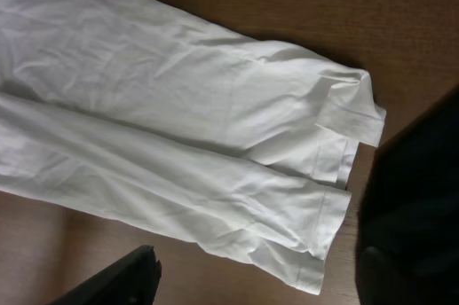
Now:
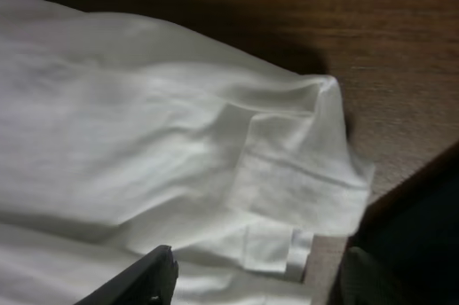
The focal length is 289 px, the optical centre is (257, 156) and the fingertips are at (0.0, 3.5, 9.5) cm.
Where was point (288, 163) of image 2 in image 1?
[345, 108]
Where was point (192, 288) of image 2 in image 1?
[283, 185]
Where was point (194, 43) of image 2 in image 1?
[309, 54]
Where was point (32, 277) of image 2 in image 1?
[194, 173]
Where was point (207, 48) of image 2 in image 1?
[314, 56]
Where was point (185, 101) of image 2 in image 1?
[297, 82]
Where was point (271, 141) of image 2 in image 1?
[338, 97]
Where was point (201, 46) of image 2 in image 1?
[312, 55]
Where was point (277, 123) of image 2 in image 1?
[342, 89]
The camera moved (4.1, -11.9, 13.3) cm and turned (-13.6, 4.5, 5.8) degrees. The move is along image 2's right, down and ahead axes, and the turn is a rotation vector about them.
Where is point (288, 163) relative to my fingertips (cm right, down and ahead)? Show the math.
Same point in image 1: (345, 108)
Lens distortion: small
With the camera's turn undone = (345, 108) rotated by (13.6, -4.5, -5.8) degrees = (317, 27)
Shift in y = 27 - 163 = -136 px
Pixels from centre = 27 - 156 = -129 px
Depth = (focal length × move down - pixels from centre × move ahead) / shift = (289 × (-11.9) - (-129) × 13.3) / (-136) = (-3439.1 - (-1715.7)) / (-136) = -1723.4 / (-136) = 12.7 cm
Right of the camera = (x - centre x) × depth / focal length = (288 - 257) × 12.7 / 289 = 1.4 cm
Down from the camera = (y - centre y) × depth / focal length = (163 - 156) × 12.7 / 289 = 0.3 cm
Offset = (right, down, depth) - fingertips = (1.4, 0.3, 12.7) - (0.0, 3.5, 9.5) = (1.4, -3.2, 3.2) cm
Between the fingers? no
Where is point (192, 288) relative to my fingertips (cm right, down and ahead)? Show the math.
Same point in image 1: (283, 185)
Lens distortion: small
With the camera's turn undone = (283, 185) rotated by (13.6, -4.5, -5.8) degrees = (260, 115)
Shift in y = 115 - 288 = -173 px
Pixels from centre = 115 - 156 = -41 px
Depth = (focal length × move down - pixels from centre × move ahead) / shift = (289 × (-11.9) - (-41) × 13.3) / (-173) = (-3439.1 - (-545.3)) / (-173) = -2893.8 / (-173) = 16.7 cm
Right of the camera = (x - centre x) × depth / focal length = (192 - 257) × 16.7 / 289 = -3.8 cm
Down from the camera = (y - centre y) × depth / focal length = (288 - 156) × 16.7 / 289 = 7.6 cm
Offset = (right, down, depth) - fingertips = (-3.8, 7.6, 16.7) - (0.0, 3.5, 9.5) = (-3.8, 4.1, 7.2) cm
Between the fingers? no
